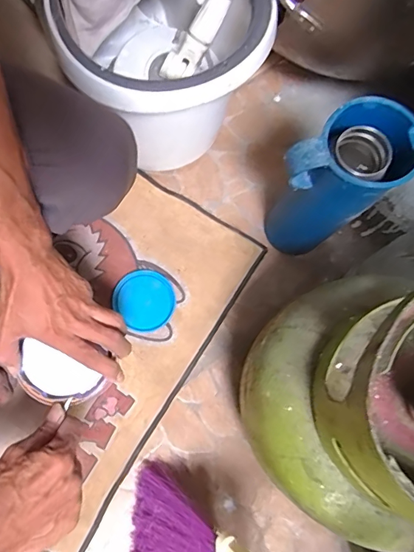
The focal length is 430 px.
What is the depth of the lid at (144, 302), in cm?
57.3
